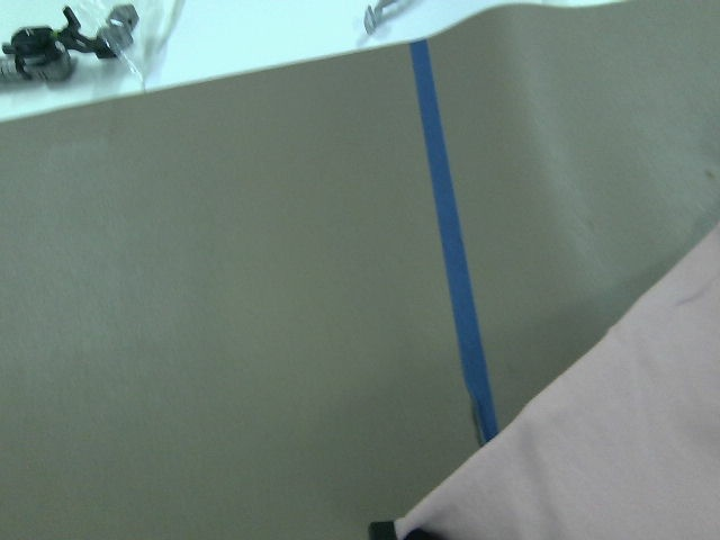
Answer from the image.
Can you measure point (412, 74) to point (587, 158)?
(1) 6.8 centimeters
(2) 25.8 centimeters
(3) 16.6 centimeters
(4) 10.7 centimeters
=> (4) 10.7 centimeters
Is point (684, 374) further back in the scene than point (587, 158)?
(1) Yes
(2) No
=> (2) No
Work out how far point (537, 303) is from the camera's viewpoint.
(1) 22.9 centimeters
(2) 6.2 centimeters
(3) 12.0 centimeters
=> (1) 22.9 centimeters
